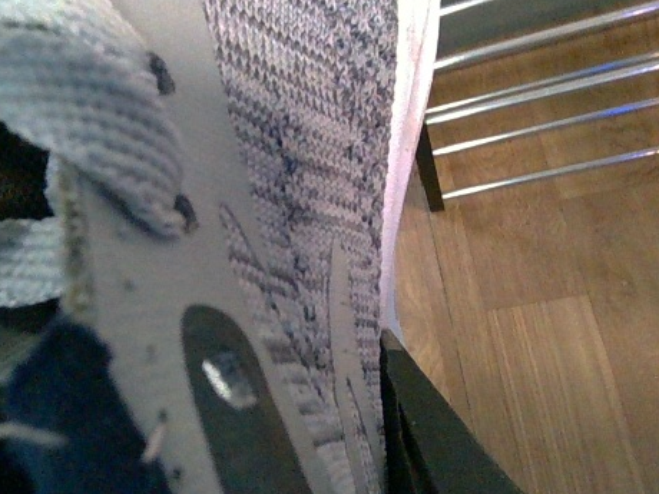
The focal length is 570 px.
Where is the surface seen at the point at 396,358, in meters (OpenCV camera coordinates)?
(0.009, 0.016, 0.084)

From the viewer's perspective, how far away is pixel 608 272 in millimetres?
602

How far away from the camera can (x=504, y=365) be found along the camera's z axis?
1.964 feet

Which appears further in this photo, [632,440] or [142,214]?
[632,440]

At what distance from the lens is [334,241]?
0.260 feet

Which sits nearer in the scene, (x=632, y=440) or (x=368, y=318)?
(x=368, y=318)

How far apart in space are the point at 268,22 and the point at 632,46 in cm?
70.7

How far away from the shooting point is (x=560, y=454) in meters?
0.567

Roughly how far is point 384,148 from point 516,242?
573 millimetres

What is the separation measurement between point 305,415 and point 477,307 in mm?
579

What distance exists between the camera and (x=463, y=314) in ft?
2.040

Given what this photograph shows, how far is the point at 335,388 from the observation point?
0.241 feet

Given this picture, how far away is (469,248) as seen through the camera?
0.639 meters

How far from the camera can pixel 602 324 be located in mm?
590

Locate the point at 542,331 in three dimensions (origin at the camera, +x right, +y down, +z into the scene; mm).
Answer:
(217, 86, 600)

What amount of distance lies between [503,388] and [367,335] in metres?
0.554

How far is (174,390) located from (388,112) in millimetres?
58

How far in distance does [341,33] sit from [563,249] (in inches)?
23.16

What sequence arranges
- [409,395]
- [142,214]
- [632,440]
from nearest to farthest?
[142,214]
[409,395]
[632,440]

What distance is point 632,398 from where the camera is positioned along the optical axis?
0.567 metres

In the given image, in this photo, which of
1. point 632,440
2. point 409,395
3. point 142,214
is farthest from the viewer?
point 632,440

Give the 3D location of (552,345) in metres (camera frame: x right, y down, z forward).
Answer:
(0.224, 0.100, 0.594)
